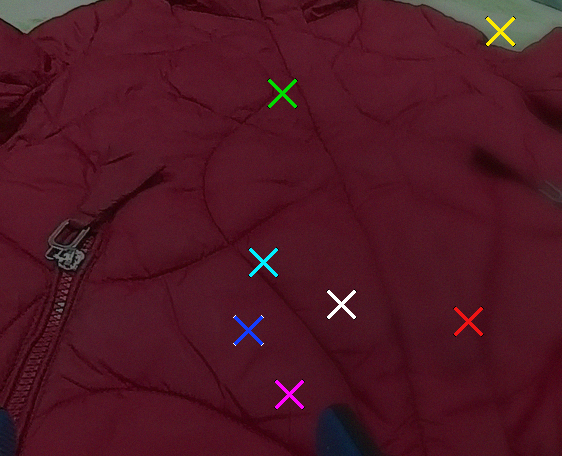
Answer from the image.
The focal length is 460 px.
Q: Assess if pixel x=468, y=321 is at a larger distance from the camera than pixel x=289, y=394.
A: Yes.
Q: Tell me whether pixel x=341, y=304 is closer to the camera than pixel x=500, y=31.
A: Yes.
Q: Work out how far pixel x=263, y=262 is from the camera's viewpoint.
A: About 22.5 centimeters.
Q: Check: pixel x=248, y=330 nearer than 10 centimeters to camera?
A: No.
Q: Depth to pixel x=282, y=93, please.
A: About 34.2 centimeters.
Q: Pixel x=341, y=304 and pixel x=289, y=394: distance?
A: About 5.3 centimeters.
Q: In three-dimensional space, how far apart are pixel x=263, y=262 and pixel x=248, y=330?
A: About 3.9 centimeters.
